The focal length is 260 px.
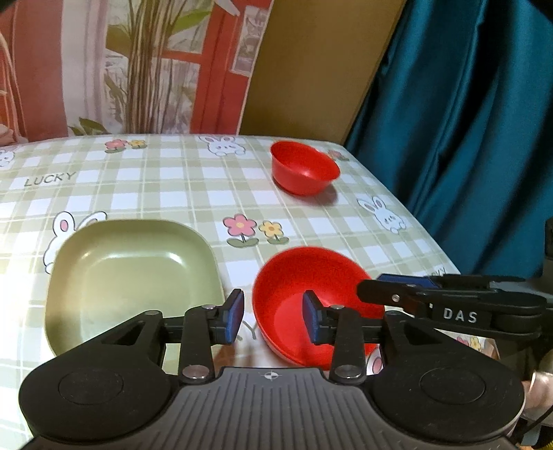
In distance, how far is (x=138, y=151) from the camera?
35.2 centimetres

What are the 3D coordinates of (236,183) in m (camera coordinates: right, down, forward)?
(-0.051, -0.066, 0.361)

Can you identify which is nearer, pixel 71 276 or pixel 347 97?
pixel 71 276

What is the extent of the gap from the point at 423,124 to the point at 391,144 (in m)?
0.099

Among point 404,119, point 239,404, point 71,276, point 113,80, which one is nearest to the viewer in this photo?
point 239,404

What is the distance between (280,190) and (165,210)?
0.570 ft

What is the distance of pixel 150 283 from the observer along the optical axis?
0.207 metres

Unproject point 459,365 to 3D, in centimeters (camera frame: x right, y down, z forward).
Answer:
(5.2, 3.7, 4.9)

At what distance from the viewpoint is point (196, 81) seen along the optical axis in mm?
399

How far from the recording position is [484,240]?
1.296ft

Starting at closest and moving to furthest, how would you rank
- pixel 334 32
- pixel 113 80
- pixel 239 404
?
pixel 239 404 → pixel 113 80 → pixel 334 32

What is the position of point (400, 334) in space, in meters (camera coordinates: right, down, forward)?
(0.042, 0.034, 0.072)

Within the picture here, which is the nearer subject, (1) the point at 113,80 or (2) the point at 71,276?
(2) the point at 71,276

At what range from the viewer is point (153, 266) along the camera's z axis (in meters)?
0.219

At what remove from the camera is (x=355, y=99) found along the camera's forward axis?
1.842ft

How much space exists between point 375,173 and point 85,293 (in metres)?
0.641

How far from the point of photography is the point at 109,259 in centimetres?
20.9

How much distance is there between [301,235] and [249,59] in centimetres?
34.2

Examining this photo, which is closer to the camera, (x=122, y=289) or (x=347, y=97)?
(x=122, y=289)

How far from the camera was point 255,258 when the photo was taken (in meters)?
0.272

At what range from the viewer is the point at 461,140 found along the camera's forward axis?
413 mm

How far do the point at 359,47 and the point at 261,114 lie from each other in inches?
11.20

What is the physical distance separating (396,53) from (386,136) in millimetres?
218
